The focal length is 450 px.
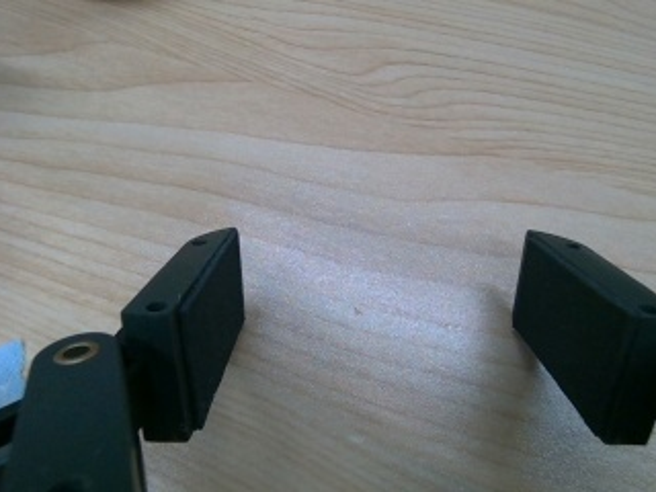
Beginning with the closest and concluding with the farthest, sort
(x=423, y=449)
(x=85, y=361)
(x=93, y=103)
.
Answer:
(x=85, y=361)
(x=423, y=449)
(x=93, y=103)

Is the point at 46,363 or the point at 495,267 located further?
the point at 495,267

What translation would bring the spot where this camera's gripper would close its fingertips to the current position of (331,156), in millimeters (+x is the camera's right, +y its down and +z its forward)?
(-12, -32, 16)

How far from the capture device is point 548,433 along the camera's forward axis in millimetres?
91

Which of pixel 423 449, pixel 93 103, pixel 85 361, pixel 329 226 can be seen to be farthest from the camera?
pixel 93 103

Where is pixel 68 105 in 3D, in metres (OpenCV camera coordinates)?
(-0.080, -0.044, 0.140)

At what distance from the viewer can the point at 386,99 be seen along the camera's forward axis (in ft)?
0.455

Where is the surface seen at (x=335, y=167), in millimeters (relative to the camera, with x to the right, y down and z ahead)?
(2, -22, 126)

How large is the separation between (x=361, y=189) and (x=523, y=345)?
57mm

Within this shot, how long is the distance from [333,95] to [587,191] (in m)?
0.080

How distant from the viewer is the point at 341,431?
0.304 feet

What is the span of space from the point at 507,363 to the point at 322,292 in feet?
0.148

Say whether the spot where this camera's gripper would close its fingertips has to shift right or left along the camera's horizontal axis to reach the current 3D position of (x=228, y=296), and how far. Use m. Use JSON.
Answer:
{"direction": "left", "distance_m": 0.032}

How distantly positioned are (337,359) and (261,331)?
19mm

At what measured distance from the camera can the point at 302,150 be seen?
0.129 metres

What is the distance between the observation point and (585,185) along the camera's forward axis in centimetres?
12.1

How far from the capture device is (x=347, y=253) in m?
0.113

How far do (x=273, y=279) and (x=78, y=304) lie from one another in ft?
0.153

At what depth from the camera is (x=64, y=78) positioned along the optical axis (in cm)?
14.6

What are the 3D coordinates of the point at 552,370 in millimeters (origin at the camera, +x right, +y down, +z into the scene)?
(40, 22, 77)

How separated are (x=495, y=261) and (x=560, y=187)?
0.106ft

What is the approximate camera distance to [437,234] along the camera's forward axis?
11.5 centimetres

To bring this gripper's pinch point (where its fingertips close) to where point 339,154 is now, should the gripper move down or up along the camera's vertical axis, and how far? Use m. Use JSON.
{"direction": "up", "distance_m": 0.033}

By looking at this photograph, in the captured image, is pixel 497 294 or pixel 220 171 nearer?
pixel 497 294

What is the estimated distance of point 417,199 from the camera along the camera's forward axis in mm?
120

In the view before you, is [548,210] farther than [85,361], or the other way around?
[548,210]

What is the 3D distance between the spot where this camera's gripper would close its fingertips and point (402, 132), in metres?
0.046
